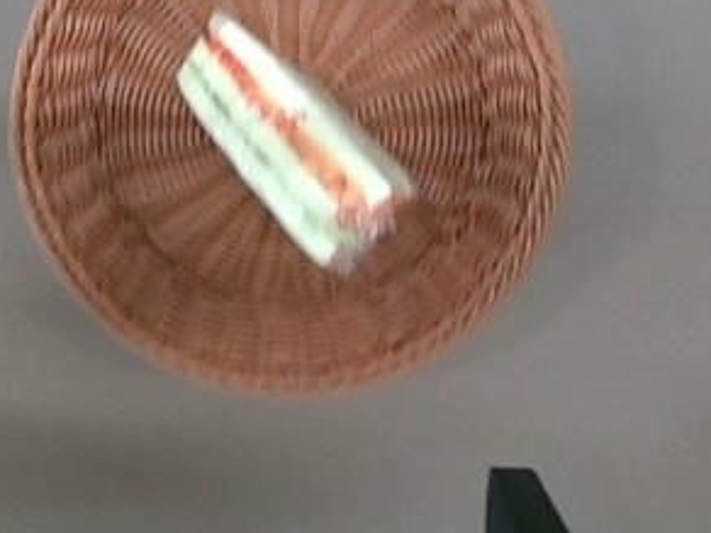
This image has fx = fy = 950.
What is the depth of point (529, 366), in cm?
58.6
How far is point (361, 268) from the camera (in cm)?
55.6
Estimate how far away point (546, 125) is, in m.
0.488
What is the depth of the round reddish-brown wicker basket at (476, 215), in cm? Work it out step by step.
True size ≈ 29.2 cm
Edge pixels: (10, 119), (570, 119)
Size in the image = 570 − 10 = 560 px
Distance = focal length × true size / size in the image = 950 × 29.2 / 560 = 49.5 cm
